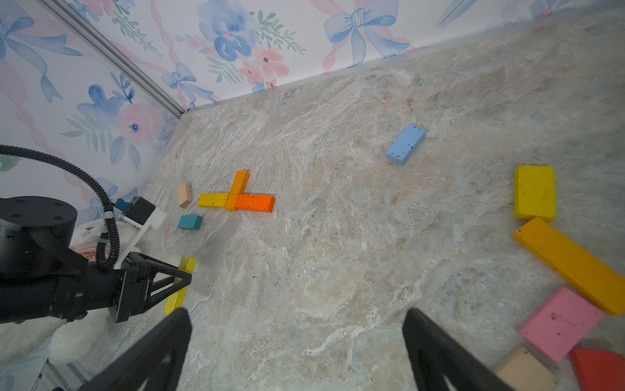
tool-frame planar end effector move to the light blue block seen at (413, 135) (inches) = right: 7, up: 0
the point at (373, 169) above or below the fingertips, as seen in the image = above
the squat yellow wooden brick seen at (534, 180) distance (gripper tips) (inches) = 13
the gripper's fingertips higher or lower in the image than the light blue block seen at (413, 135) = lower
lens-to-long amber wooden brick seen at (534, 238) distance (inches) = 10
